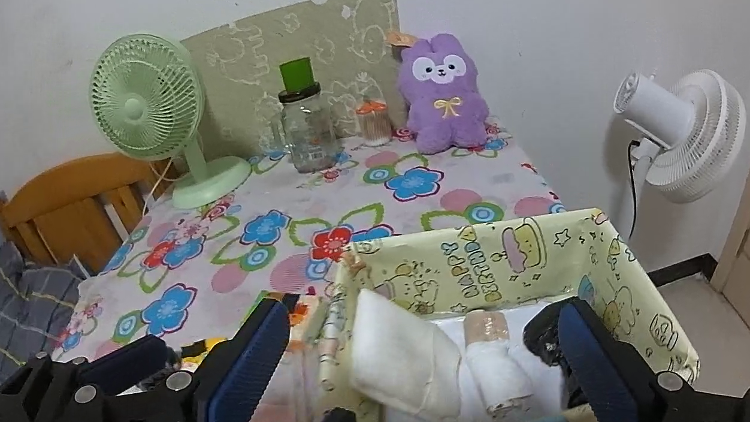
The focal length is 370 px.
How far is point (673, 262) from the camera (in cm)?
109.7
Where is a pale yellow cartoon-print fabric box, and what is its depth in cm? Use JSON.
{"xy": [504, 264], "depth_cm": 27.5}
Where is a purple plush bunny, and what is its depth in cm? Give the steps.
Pixel: (437, 72)
Edges: (408, 102), (476, 86)
Apparent size = √((476 − 408)² + (102 − 86)²) = 70 px
True size ≈ 11.9 cm
Depth = focal length × true size ÷ apparent size = 370 × 11.9 ÷ 70 = 62.9 cm
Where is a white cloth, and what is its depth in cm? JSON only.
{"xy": [404, 364], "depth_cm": 21.0}
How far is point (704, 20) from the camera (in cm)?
64.4
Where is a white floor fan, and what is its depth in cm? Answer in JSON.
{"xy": [693, 123], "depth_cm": 56.0}
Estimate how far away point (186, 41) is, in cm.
58.7
